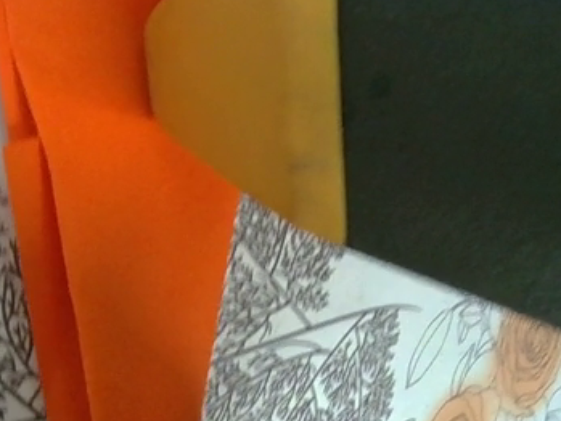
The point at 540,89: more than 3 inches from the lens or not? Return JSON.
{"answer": false}
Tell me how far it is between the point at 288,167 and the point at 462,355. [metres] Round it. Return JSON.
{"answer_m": 0.11}
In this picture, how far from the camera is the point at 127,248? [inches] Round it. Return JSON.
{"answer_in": 4}
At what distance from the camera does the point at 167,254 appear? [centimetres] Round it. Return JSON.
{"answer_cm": 9}
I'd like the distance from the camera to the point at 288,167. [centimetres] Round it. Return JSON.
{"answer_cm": 7}
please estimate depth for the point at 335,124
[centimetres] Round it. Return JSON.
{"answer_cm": 6}
